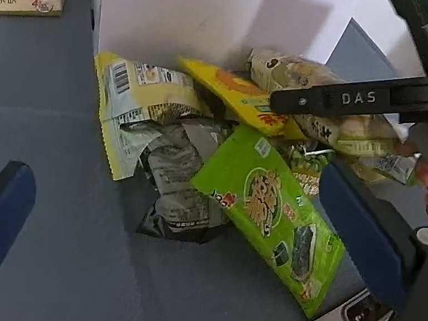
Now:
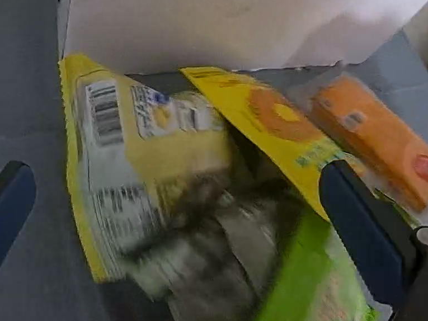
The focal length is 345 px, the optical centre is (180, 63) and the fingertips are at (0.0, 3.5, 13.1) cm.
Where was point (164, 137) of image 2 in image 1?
[151, 84]
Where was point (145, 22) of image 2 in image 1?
[144, 35]
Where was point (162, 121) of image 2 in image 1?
[150, 76]
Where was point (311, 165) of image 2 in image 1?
[250, 104]
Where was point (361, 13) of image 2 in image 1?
[300, 16]
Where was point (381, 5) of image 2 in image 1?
[317, 9]
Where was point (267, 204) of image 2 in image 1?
[220, 125]
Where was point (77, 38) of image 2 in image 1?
[105, 48]
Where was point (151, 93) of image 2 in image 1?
[145, 64]
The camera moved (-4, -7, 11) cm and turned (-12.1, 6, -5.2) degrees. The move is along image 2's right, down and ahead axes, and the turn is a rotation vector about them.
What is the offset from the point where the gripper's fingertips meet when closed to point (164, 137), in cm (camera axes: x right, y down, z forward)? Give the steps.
In image 1: (151, 84)
Lens distortion: small
Without the rotation = (151, 84) rotated by (12.1, -6, 5.2) degrees = (115, 6)
Disparity in y = 6 - 137 = -131 px
Pixels from centre = 6 - 63 = -57 px
Depth = (focal length · move down - pixels from centre · move ahead) / disparity = (345 · (-7) - (-57) · 11) / (-131) = (-2415 - (-627)) / (-131) = -1788 / (-131) = 13.6 cm
Right of the camera = (x - centre x) · depth / focal length = (164 - 180) · 13.6 / 345 = -0.6 cm
Down from the camera = (y - centre y) · depth / focal length = (137 - 63) · 13.6 / 345 = 2.9 cm
Offset = (right, down, depth) - fingertips = (-0.6, 2.9, 13.6) - (0.0, 3.5, 13.1) = (-0.6, -0.6, 0.5) cm
Is that point where the fingertips would close? maybe
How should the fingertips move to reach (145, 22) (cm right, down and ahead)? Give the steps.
In image 1: (144, 35)
Lens distortion: small
Without the rotation = (144, 35) rotated by (12.1, -6, 5.2) degrees = (111, -47)
Disparity in y = -47 - 22 = -69 px
Pixels from centre = -47 - 63 = -110 px
Depth = (focal length · move down - pixels from centre · move ahead) / disparity = (345 · (-7) - (-110) · 11) / (-69) = (-2415 - (-1210)) / (-69) = -1205 / (-69) = 17.5 cm
Right of the camera = (x - centre x) · depth / focal length = (145 - 180) · 17.5 / 345 = -1.8 cm
Down from the camera = (y - centre y) · depth / focal length = (22 - 63) · 17.5 / 345 = -2.1 cm
Offset = (right, down, depth) - fingertips = (-1.8, -2.1, 17.5) - (0.0, 3.5, 13.1) = (-1.8, -5.6, 4.4) cm
Is that point where the fingertips would close? no
